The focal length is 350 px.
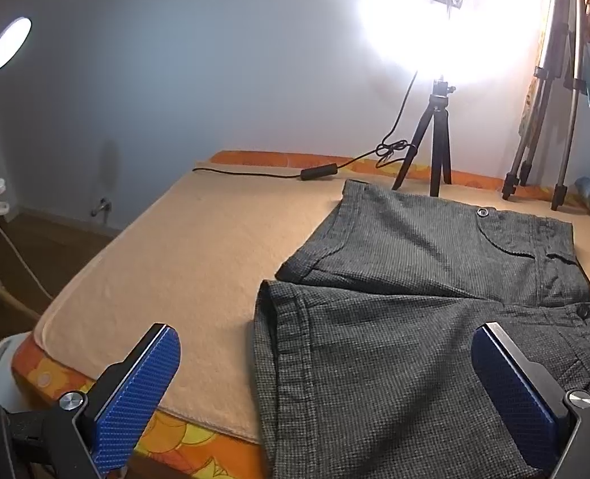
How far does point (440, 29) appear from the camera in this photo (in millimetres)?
507

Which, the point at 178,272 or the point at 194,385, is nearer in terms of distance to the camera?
the point at 194,385

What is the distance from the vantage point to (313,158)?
0.715 metres

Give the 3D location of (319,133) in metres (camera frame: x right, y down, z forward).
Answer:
(0.050, -0.222, 0.705)

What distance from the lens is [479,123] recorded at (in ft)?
1.935

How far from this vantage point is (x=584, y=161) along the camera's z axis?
0.544 metres

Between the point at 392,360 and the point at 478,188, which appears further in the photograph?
the point at 478,188

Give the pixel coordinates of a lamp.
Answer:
(10, 44)

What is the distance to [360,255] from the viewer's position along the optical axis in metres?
0.401

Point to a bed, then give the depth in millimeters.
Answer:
[197, 443], 236 millimeters

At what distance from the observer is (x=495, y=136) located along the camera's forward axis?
1.942 feet

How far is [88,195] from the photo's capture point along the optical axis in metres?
1.026

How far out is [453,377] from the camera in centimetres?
26.3

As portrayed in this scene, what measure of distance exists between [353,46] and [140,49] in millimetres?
516

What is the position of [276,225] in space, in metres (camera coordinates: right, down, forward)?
(-0.028, -0.021, 0.503)

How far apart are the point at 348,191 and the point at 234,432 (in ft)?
1.256

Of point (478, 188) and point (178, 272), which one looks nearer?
point (178, 272)

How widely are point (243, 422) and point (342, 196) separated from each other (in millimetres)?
404

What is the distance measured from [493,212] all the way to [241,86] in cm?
55.8
